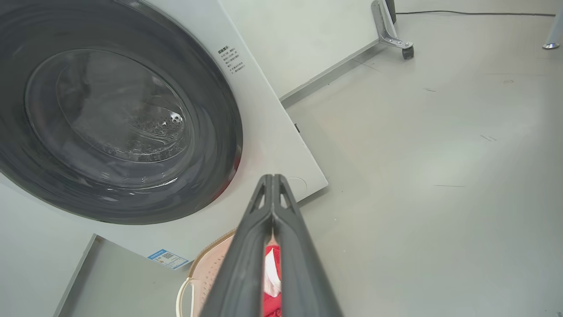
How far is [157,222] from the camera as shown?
1.726 feet

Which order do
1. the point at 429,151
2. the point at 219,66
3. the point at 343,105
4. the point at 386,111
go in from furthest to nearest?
the point at 343,105
the point at 386,111
the point at 429,151
the point at 219,66

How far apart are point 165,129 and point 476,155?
707mm

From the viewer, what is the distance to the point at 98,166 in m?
0.47

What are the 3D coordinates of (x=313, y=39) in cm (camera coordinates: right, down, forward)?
(13.1, -56.7, 90.4)

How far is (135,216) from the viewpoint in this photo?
1.662ft

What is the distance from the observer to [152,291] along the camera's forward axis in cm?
75.6

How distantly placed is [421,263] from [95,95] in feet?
2.31

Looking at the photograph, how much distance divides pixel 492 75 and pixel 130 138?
98.0 centimetres

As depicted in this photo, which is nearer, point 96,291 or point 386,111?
point 386,111

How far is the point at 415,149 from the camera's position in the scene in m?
0.58

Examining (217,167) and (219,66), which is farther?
(217,167)

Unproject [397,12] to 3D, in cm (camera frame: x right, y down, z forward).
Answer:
(65.8, -92.6, 120.3)

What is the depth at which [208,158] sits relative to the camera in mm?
465

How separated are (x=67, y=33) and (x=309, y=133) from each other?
73.2cm

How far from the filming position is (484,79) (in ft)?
2.01

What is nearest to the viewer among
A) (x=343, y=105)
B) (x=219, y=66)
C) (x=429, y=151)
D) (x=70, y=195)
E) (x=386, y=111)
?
(x=219, y=66)

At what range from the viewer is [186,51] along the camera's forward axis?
13.26 inches

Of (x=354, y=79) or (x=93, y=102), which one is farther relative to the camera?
(x=354, y=79)

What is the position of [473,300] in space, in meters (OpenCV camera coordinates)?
(0.317, 0.208, 0.341)

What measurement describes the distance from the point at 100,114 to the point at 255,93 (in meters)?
0.32

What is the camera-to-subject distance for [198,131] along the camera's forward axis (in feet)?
1.45

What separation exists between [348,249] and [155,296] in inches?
26.94
